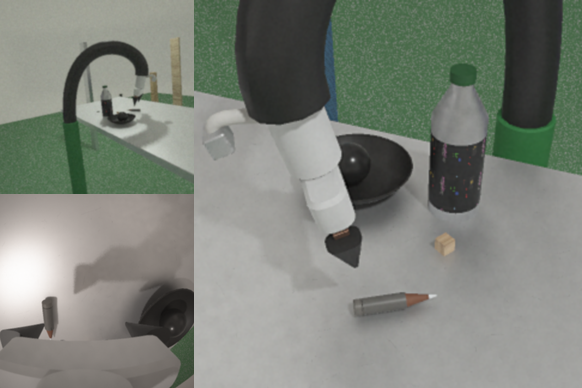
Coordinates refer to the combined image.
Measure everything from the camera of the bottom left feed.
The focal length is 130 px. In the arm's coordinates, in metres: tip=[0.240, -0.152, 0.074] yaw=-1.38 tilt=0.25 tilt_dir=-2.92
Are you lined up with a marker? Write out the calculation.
Marker: pixel (48, 316)
Spot straight below the gripper: (84, 302)
Error right in the image ≈ -0.060 m
Error up in the image ≈ -0.018 m
Image right, in the arm's axes = (cos(yaw), sin(yaw)) = (cos(-1.38), sin(-1.38)) = (0.190, -0.982)
Image up, in the arm's axes = (-sin(yaw), cos(yaw)) = (0.982, 0.190)
Move = error right × image right + error up × image up = -0.060 × (0.190, -0.982) + (-0.018) × (0.982, 0.190) = (-0.029, 0.056) m
Goal = tip + move = (0.240, -0.152) + (-0.029, 0.056) = (0.211, -0.096) m
Distance to move = √((-0.029)² + 0.056²) = 0.063 m
Lined up (within 0.02 m)? 0.063 ≥ 0.02, so no
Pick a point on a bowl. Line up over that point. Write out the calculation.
Bowl: pixel (172, 301)
Spot straight below the gripper: (84, 302)
Error right in the image ≈ 0.174 m
Error up in the image ≈ -0.007 m
Image right, in the arm's axes = (cos(yaw), sin(yaw)) = (cos(-1.38), sin(-1.38)) = (0.190, -0.982)
Image up, in the arm's axes = (-sin(yaw), cos(yaw)) = (0.982, 0.190)
Move = error right × image right + error up × image up = 0.174 × (0.190, -0.982) + (-0.007) × (0.982, 0.190) = (0.026, -0.172) m
Goal = tip + move = (0.240, -0.152) + (0.026, -0.172) = (0.266, -0.324) m
Distance to move = √(0.026² + (-0.172)²) = 0.174 m
Lined up before moving (within 0.02 m)? 0.174 ≥ 0.02, so no
